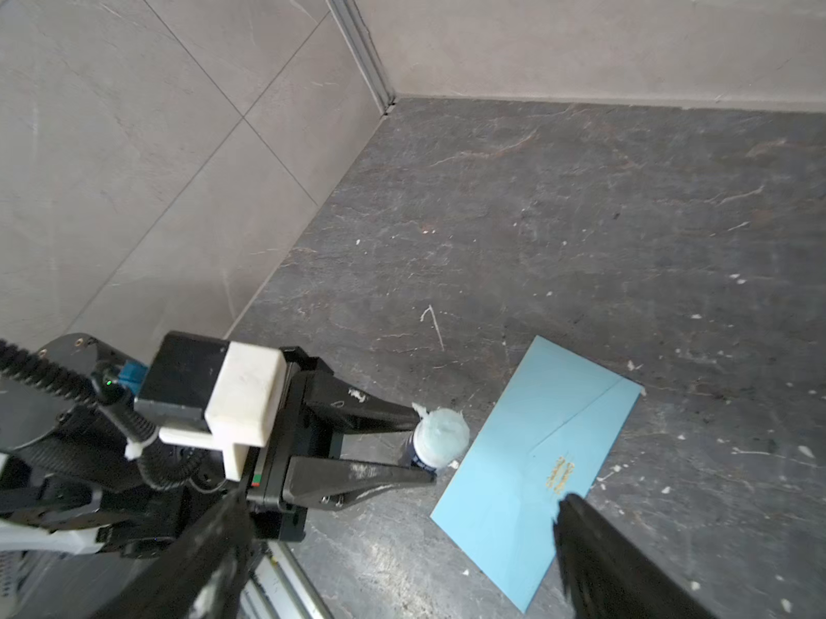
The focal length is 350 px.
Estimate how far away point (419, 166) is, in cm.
62.8
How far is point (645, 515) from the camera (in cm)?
29.4
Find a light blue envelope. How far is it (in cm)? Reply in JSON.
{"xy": [551, 428], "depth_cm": 35.1}
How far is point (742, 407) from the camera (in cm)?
29.8
